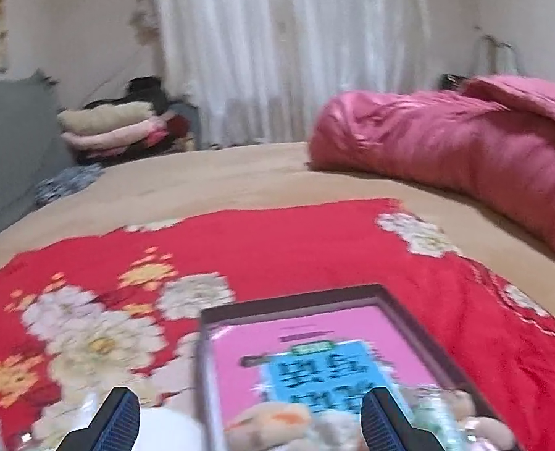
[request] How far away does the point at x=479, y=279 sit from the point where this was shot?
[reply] approx. 0.49 m
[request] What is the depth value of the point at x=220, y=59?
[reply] approx. 2.64 m
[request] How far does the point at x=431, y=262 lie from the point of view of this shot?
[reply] approx. 0.56 m
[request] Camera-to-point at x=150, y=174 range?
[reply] approx. 1.41 m
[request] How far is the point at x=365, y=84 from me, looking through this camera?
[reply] approx. 2.92 m
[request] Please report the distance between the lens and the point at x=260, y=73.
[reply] approx. 2.74 m
